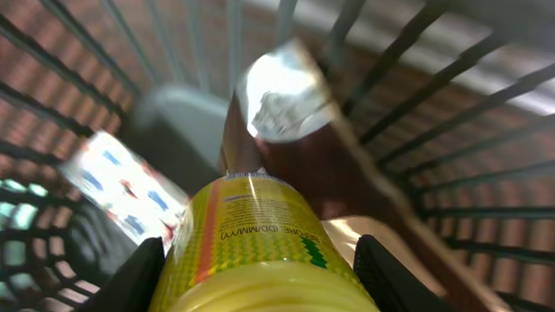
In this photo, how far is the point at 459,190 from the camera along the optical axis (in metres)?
0.281

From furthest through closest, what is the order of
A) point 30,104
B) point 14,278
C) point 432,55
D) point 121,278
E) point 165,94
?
point 165,94 → point 14,278 → point 30,104 → point 432,55 → point 121,278

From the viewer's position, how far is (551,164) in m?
0.204

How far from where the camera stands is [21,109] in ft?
0.652

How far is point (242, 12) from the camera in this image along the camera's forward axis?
0.624ft

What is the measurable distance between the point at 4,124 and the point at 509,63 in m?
0.315

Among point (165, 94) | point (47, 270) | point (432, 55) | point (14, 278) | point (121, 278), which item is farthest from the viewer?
point (165, 94)

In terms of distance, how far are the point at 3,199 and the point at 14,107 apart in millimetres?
74

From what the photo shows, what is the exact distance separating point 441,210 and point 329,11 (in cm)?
23.8

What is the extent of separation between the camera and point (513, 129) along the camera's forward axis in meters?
0.210

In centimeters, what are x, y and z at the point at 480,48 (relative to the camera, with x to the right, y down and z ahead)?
(10.8, -5.8, 15.7)

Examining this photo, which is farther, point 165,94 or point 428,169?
point 165,94

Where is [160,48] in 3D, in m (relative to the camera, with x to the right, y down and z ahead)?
(-0.108, -0.100, 0.266)

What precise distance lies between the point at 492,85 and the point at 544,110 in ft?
0.122

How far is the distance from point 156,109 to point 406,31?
0.883ft

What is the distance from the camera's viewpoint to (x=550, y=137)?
7.80 inches

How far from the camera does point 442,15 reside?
0.475ft

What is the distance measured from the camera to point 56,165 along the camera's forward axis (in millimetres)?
250

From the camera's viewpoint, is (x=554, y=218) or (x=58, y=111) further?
(x=58, y=111)

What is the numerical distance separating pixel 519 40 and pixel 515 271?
173 mm

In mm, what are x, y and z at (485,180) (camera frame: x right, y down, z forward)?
(179, 21, 254)

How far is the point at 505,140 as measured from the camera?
0.221 m

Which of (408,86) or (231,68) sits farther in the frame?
(231,68)
